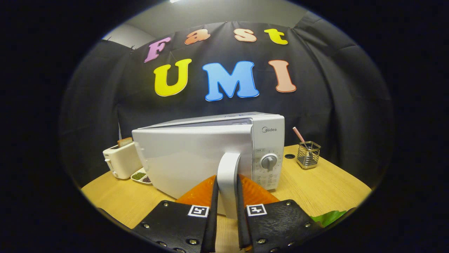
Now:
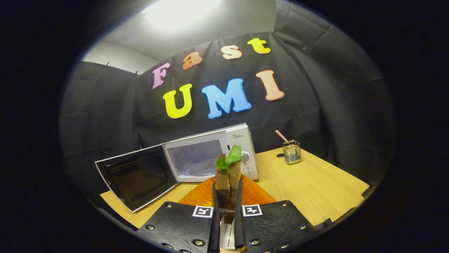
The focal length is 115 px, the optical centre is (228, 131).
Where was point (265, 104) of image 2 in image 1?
[274, 95]
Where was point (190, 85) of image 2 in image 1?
[189, 60]
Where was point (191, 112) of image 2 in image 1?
[184, 90]
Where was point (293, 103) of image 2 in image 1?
[304, 100]
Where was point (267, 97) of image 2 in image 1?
[278, 88]
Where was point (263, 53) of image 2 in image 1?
[280, 44]
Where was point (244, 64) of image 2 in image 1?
[257, 49]
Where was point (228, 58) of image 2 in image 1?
[240, 40]
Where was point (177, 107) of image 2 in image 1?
[168, 84]
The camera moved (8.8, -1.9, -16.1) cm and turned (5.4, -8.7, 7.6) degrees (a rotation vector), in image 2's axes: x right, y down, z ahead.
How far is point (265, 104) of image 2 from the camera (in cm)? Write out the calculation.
Match in image 1: (274, 95)
Lens distortion: too large to triangulate
Depth ~ 77.7 cm
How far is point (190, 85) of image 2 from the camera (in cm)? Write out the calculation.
Match in image 1: (189, 60)
Lens distortion: too large to triangulate
Depth ~ 88.6 cm
